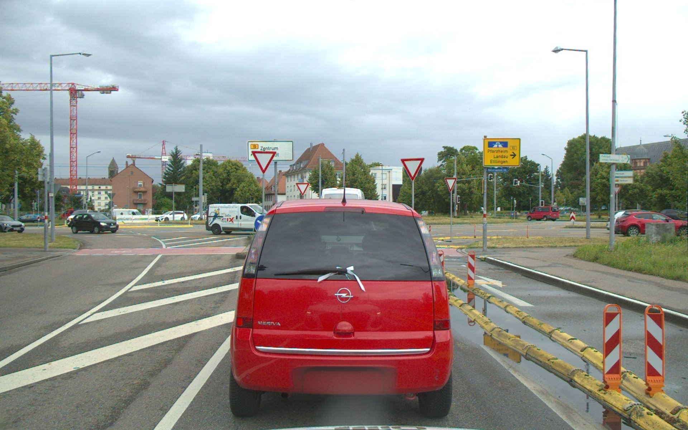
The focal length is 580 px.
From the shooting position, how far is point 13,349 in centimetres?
671

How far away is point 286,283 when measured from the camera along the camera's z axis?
3934 millimetres

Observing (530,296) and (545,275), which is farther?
(545,275)

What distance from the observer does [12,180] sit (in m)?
33.6

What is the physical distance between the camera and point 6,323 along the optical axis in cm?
846

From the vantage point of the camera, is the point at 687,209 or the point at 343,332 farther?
the point at 687,209

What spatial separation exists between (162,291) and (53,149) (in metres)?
23.6

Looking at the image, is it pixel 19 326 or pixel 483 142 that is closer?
pixel 19 326

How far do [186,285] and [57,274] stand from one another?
5.55 metres

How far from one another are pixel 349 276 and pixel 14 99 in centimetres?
3684

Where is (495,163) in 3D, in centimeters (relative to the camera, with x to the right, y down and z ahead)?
(590, -185, 2341)

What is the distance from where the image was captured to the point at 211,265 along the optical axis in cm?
1692

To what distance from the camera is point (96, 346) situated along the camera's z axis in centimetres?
678

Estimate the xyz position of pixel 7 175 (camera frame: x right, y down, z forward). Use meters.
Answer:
(-19.81, -1.98, 33.51)

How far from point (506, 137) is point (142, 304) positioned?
17.3 metres

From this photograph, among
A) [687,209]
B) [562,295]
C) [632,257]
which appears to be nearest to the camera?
[562,295]

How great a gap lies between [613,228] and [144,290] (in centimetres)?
3034

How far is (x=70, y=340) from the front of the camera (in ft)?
23.3

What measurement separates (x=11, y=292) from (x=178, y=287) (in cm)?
349

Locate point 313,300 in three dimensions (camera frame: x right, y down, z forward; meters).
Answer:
(-0.25, 0.57, 3.90)

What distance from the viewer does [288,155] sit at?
914 inches

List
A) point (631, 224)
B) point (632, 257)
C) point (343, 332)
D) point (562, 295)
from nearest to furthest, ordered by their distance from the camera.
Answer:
point (343, 332) < point (562, 295) < point (632, 257) < point (631, 224)

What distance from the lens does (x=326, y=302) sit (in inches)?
153
